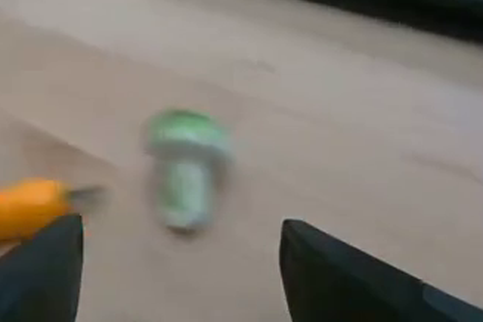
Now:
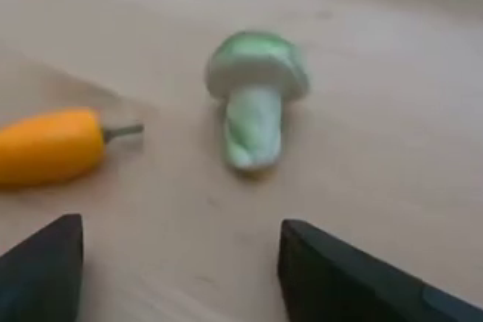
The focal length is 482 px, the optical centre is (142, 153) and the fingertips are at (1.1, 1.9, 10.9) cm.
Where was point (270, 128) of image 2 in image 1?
[199, 195]
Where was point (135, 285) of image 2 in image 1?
out of view
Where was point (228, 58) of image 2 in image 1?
[165, 137]
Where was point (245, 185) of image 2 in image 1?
[180, 240]
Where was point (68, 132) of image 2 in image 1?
[39, 198]
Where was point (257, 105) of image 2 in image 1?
[188, 176]
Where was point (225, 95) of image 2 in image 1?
[165, 161]
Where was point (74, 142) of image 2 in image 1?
[44, 207]
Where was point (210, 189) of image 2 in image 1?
[151, 243]
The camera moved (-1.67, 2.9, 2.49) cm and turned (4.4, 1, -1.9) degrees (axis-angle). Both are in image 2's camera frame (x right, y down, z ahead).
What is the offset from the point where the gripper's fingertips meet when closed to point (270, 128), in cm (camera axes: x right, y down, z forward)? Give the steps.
In image 1: (199, 195)
Lens distortion: small
Without the rotation = (199, 195) rotated by (-4.4, -1, 1.9) degrees = (189, 234)
Disparity in y = 234 - 128 = 106 px
Pixels from centre = 234 - 153 = 81 px
Depth = (focal length * move down - pixels from centre * move ahead) / disparity = (482 * 2.9 - 81 * 2.49) / 106 = (1397.8 - 201.69) / 106 = 1196.11 / 106 = 11.3 cm
Right of the camera = (x - centre x) * depth / focal length = (270 - 142) * 11.3 / 482 = 3.0 cm
Down from the camera = (y - centre y) * depth / focal length = (128 - 153) * 11.3 / 482 = -0.6 cm
From the fingertips = (right, down, depth) - fingertips = (3.0, -0.6, 11.3) - (1.1, 1.9, 10.9) = (1.9, -2.5, 0.4) cm
Between the fingers? no
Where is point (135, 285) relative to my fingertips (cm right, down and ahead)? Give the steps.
In image 1: out of view, so can't triangulate
Estimated depth ~ 10.1 cm
Right of the camera = (x - centre x) * depth / focal length = (135 - 142) * 10.1 / 482 = -0.1 cm
Down from the camera = (y - centre y) * depth / focal length = (285 - 153) * 10.1 / 482 = 2.8 cm
From the fingertips = (right, down, depth) - fingertips = (-0.1, 2.8, 10.1) - (1.1, 1.9, 10.9) = (-1.2, 0.9, -0.8) cm
Between the fingers? yes
